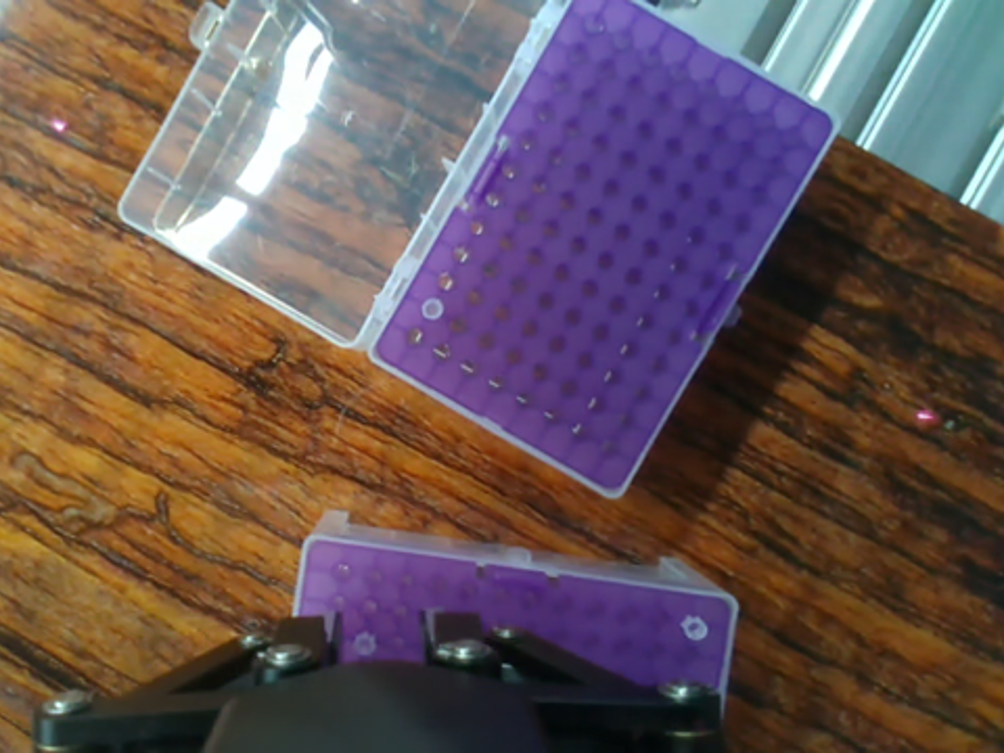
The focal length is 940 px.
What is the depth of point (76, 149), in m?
0.306
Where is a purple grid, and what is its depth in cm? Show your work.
Position in the image: (595, 254)
Edge pixels: (495, 426), (713, 52)
Apparent span = √((713 - 495)² + (426 - 52)²) = 433 px
Actual span ≈ 11.8 cm
Distance from the camera = focal length · actual span / apparent span = 940 · 11.8 / 433 = 25.6 cm
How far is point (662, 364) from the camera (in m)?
0.262
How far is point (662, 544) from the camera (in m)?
0.308
